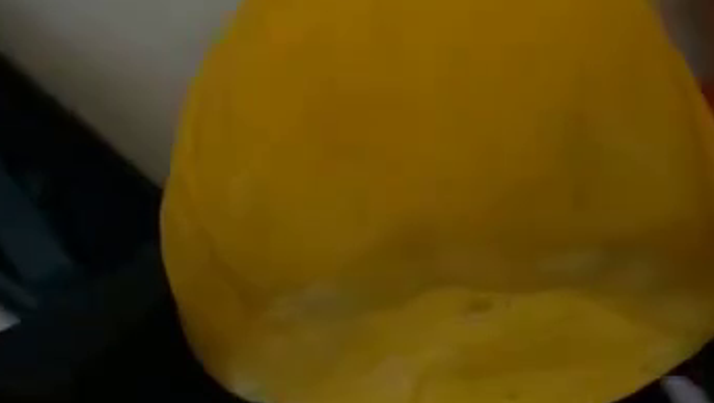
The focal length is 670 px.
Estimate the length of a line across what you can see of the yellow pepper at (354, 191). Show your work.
Actual size ≈ 6.5 cm
Edge pixels: (162, 238), (707, 107)
Apparent size = √((707 − 162)² + (238 − 107)²) = 561 px
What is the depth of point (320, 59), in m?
0.07
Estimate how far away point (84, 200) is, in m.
0.19
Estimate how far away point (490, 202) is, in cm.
6.7
